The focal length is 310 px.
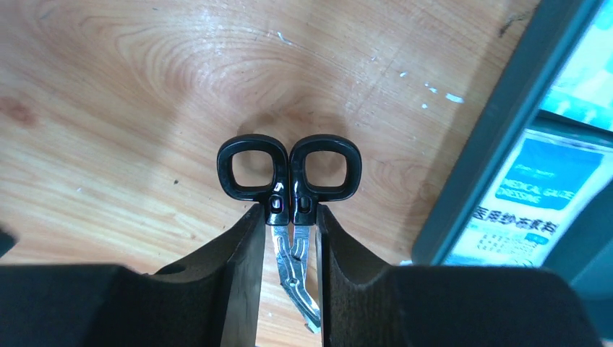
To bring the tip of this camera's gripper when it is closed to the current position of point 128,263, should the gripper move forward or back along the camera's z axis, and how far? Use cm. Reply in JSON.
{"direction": "forward", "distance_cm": 3.8}

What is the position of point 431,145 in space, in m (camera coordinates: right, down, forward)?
(0.062, -0.012, 0.149)

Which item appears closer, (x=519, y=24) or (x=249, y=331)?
(x=249, y=331)

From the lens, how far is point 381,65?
0.131 meters

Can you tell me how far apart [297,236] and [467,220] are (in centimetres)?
7.6

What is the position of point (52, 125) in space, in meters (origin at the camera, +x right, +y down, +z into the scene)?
(-0.118, -0.022, 0.144)

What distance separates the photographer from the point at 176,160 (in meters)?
0.153

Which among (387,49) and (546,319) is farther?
(387,49)

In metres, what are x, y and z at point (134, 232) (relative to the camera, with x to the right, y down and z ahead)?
(-0.096, 0.034, 0.175)

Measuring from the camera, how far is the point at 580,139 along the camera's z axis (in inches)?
5.21

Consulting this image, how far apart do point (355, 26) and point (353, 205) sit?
8.7 cm

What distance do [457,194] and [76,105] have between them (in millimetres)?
178

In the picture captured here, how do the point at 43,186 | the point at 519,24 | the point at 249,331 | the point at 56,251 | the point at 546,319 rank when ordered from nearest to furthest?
the point at 546,319 → the point at 249,331 → the point at 519,24 → the point at 43,186 → the point at 56,251

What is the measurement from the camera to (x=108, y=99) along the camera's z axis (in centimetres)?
13.8

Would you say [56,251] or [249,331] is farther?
[56,251]

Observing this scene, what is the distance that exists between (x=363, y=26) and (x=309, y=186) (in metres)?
0.071

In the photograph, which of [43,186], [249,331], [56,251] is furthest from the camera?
[56,251]

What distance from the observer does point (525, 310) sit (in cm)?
3.1

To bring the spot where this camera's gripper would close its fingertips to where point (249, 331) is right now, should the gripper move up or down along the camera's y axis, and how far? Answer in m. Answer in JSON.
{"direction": "down", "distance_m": 0.031}

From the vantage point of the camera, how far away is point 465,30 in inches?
4.90

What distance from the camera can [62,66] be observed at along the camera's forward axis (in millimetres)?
131

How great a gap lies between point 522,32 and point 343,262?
120 millimetres

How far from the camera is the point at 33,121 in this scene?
5.63 inches

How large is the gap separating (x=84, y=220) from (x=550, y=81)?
0.224 meters

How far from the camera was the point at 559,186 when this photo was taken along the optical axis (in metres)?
0.144

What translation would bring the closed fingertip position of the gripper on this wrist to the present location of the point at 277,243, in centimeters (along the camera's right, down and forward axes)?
(-0.7, 1.6, 0.3)

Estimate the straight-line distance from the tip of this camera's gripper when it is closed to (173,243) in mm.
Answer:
79
